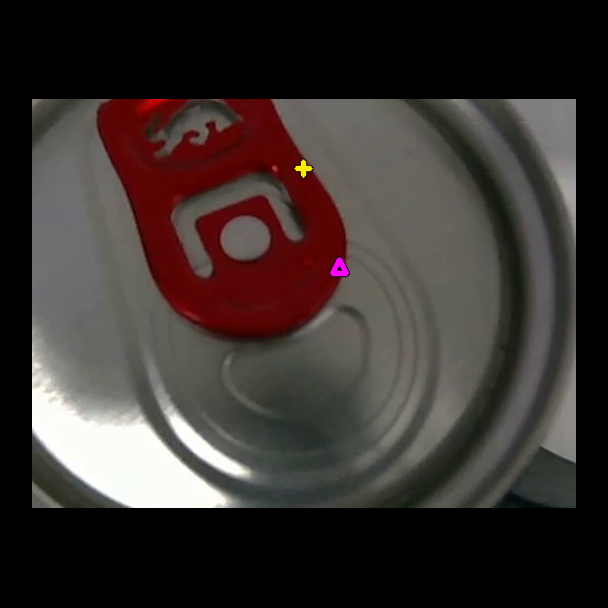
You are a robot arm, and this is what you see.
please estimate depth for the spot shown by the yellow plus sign 0.080m.
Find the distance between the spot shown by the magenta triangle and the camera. 0.076m.
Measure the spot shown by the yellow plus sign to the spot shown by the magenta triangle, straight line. 0.015m.
